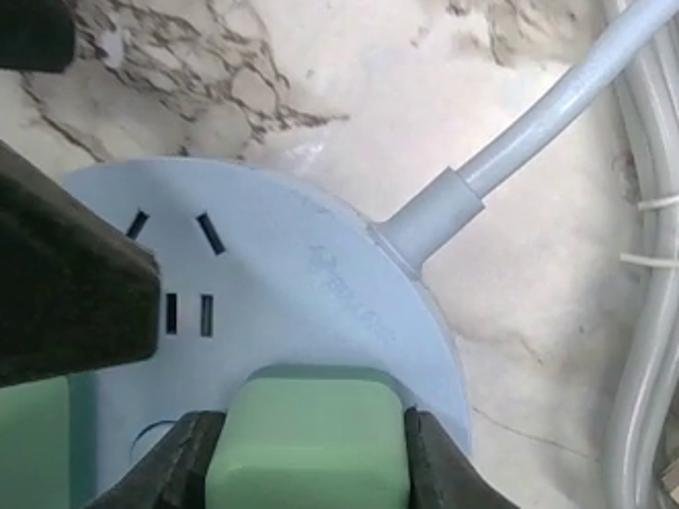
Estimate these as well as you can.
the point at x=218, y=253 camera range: 6.0 in
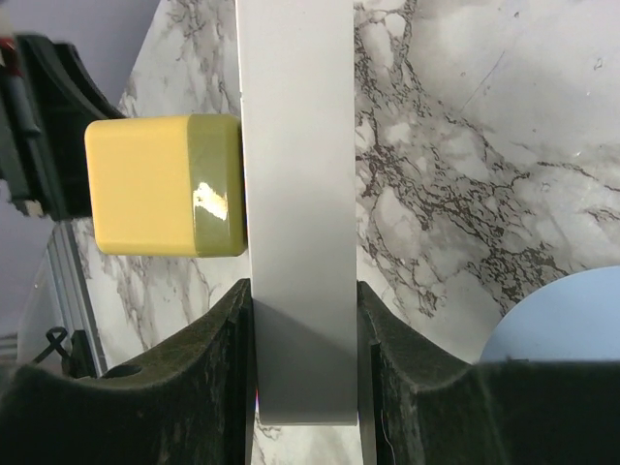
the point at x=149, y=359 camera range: 3.2 in
